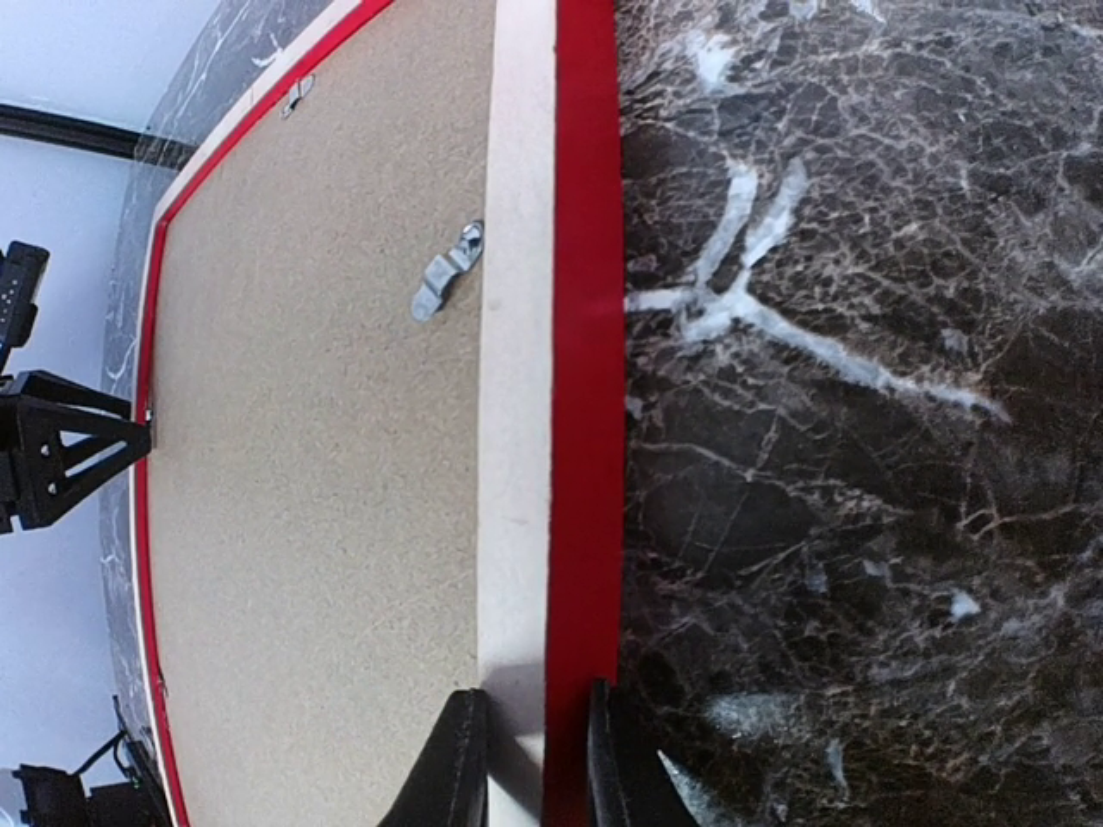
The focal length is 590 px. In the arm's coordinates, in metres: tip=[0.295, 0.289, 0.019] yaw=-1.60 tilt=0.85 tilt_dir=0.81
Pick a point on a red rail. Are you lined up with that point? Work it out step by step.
Red rail: pixel (583, 345)
Going straight down, the gripper lands at: (538, 714)
Error right in the image ≈ 0.008 m
Error up in the image ≈ 0.063 m
Image right, in the arm's axes = (cos(yaw), sin(yaw)) = (cos(-1.60), sin(-1.60)) = (-0.029, -1.000)
Image up, in the arm's axes = (-sin(yaw), cos(yaw)) = (1.000, -0.029)
Move = error right · image right + error up · image up = 0.008 · (-0.029, -1.000) + 0.063 · (1.000, -0.029) = (0.063, -0.010) m
Goal = tip + move = (0.295, 0.289) + (0.063, -0.010) = (0.358, 0.279) m
Distance to move = √(0.063² + (-0.010)²) = 0.064 m
Lined up (within 0.02 m)? 0.064 ≥ 0.02, so no
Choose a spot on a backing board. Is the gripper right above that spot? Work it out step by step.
Backing board: pixel (311, 483)
Going straight down, the gripper lands at: (538, 714)
Error right in the image ≈ -0.088 m
Error up in the image ≈ 0.038 m
Image right, in the arm's axes = (cos(yaw), sin(yaw)) = (cos(-1.60), sin(-1.60)) = (-0.029, -1.000)
Image up, in the arm's axes = (-sin(yaw), cos(yaw)) = (1.000, -0.029)
Move = error right · image right + error up · image up = -0.088 · (-0.029, -1.000) + 0.038 · (1.000, -0.029) = (0.041, 0.087) m
Goal = tip + move = (0.295, 0.289) + (0.041, 0.087) = (0.336, 0.376) m
Distance to move = √(0.041² + 0.087²) = 0.096 m
Lined up (within 0.02 m)? 0.096 ≥ 0.02, so no
